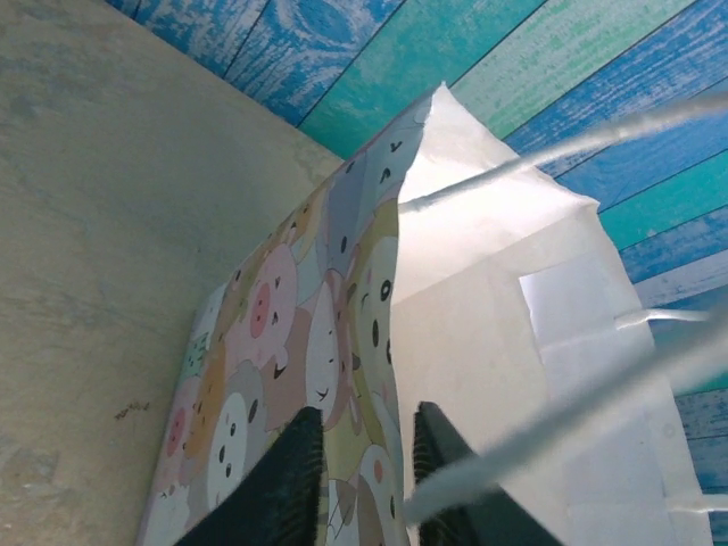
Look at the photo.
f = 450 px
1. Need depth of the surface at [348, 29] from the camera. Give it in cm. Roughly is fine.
Roughly 43cm
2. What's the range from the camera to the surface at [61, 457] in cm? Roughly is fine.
Roughly 26cm
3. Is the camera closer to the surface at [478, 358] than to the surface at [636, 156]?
Yes
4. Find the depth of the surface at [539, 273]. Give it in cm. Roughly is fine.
Roughly 24cm
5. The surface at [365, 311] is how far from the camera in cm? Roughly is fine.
Roughly 12cm
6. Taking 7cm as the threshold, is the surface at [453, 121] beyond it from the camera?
Yes
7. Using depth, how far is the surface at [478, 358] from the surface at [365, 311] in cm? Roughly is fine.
Roughly 17cm
